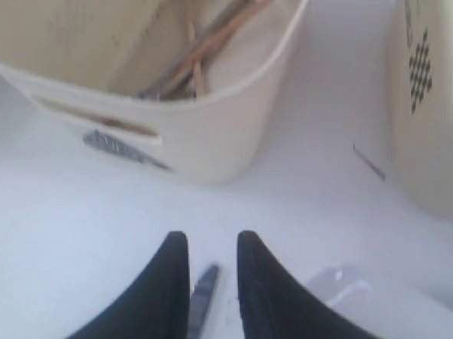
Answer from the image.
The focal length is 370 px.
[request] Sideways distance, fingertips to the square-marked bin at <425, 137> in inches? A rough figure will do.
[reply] Approximately 5 inches to the right.
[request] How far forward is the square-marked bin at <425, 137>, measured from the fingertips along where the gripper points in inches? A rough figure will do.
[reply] 5 inches from the fingertips.
